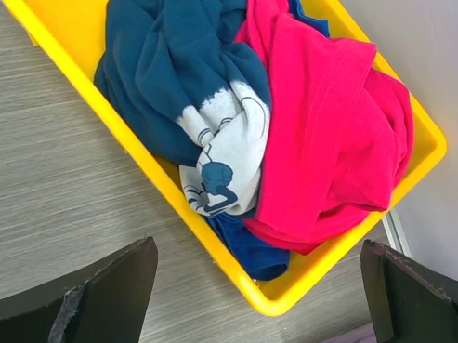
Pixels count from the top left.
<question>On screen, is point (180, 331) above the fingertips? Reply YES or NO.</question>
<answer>NO</answer>
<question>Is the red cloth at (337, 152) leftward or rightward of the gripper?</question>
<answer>right</answer>
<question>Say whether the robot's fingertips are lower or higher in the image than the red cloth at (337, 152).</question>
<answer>lower</answer>
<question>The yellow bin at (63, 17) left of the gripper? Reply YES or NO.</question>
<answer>YES</answer>
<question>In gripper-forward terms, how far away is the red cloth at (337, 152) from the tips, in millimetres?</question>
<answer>110 mm</answer>
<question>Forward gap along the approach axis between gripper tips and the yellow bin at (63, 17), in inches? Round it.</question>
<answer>10 in</answer>
